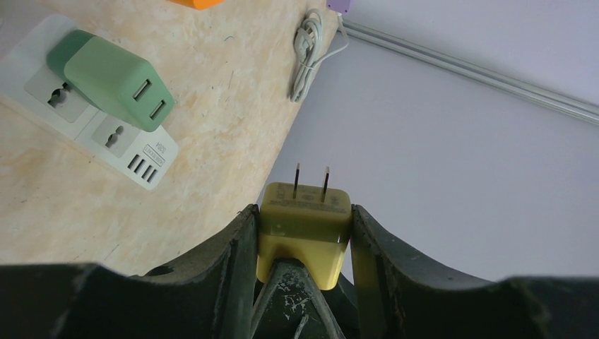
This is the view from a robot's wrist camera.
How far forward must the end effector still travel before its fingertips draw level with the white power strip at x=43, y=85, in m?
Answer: 0.048 metres.
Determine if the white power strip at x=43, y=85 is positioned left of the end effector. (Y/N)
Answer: Y.
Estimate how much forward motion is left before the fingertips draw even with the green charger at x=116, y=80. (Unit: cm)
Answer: 4.1 centimetres.
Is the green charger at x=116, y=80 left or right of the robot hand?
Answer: Left.
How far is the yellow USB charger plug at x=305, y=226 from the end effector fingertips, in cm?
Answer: 2.2 centimetres.
